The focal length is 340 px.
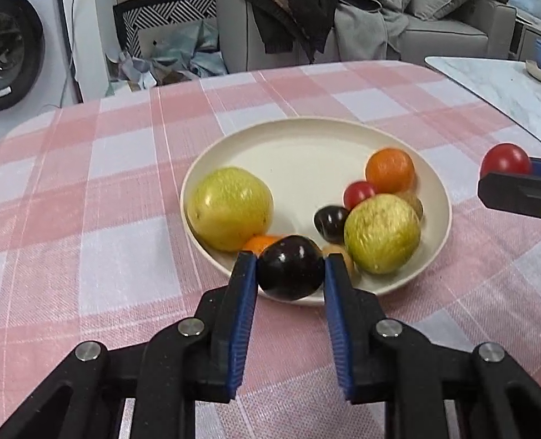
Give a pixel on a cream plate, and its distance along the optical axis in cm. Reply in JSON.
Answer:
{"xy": [300, 154], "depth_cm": 33.7}

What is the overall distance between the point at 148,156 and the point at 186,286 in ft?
0.58

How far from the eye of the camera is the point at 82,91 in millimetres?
1238

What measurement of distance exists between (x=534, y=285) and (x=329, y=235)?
17.9 centimetres

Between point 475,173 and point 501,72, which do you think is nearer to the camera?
point 475,173

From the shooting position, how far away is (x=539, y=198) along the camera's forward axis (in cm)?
12.2

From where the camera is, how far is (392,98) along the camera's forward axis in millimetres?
449

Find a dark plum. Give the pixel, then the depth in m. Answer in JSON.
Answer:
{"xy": [290, 267], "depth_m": 0.128}

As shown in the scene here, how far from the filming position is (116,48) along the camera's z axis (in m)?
1.50

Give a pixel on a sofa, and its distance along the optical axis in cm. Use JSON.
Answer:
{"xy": [440, 40], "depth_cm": 136.6}

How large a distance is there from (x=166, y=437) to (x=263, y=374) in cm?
14.9

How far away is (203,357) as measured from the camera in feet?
0.25

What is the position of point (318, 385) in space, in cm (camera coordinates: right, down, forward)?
(2.7, 9.9, 18.3)

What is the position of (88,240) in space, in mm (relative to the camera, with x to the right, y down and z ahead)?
(-156, 22, 264)

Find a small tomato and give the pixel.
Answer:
[359, 192]

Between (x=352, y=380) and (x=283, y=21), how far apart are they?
3.720 feet

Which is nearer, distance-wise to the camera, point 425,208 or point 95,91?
point 425,208

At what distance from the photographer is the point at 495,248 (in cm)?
24.6

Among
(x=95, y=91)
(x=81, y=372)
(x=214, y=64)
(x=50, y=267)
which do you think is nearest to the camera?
(x=81, y=372)

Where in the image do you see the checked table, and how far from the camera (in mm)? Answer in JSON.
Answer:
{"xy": [78, 181], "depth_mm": 320}

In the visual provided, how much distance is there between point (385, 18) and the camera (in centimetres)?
127.5

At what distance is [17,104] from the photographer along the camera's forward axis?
109.6 centimetres
